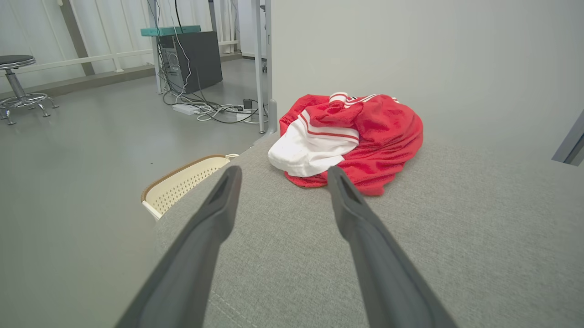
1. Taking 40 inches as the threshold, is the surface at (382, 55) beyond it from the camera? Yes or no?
No.
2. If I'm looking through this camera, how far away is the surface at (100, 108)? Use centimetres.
175.8
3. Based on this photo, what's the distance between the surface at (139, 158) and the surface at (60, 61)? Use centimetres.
185.2
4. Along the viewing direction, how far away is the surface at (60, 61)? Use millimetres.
1974
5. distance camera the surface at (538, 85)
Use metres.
0.547
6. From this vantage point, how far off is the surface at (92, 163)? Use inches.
44.2
